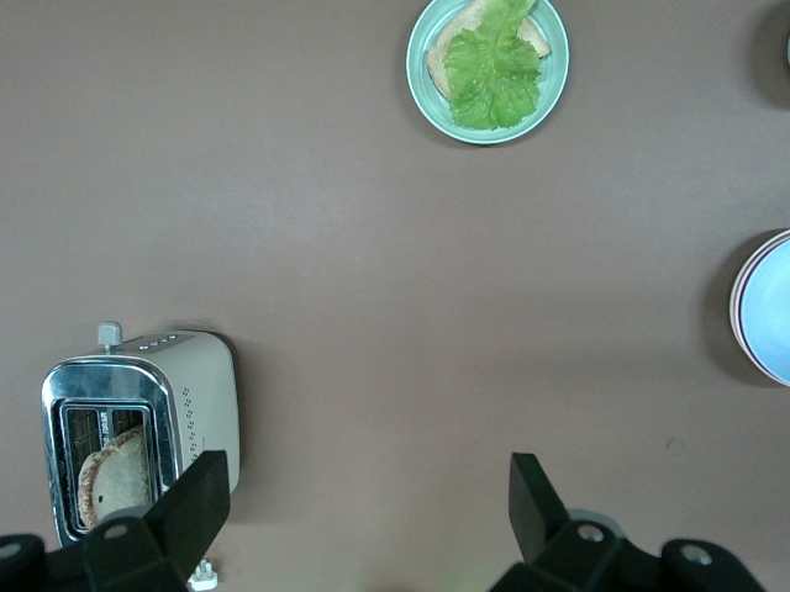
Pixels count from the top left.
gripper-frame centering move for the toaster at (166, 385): Left 24.1cm, down 5.9cm.
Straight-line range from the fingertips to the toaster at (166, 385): 42.5cm.
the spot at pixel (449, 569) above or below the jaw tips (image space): Below.
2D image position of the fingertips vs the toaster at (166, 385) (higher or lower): Lower.
